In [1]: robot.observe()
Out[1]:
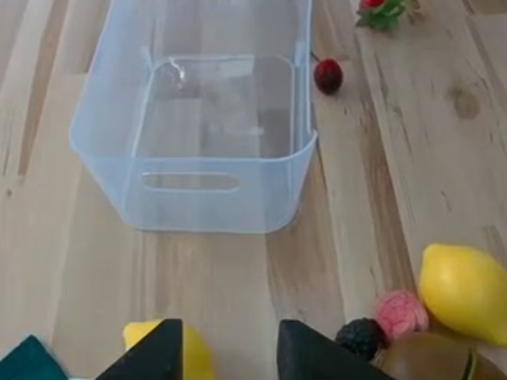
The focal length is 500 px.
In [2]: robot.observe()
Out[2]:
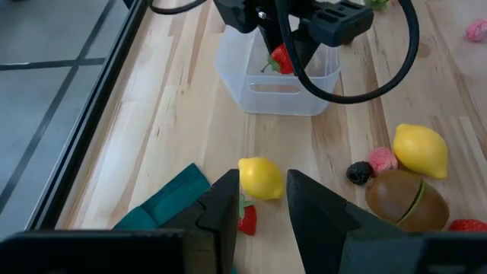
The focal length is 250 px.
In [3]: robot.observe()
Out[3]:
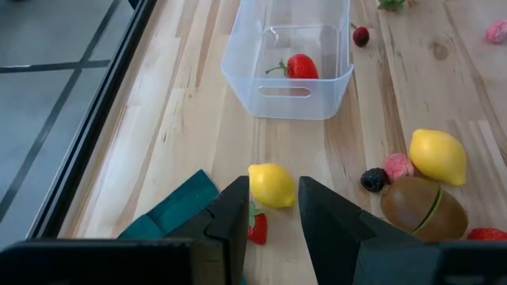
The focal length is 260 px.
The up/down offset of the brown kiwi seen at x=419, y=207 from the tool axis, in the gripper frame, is 7 cm down.
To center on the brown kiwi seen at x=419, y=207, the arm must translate right.
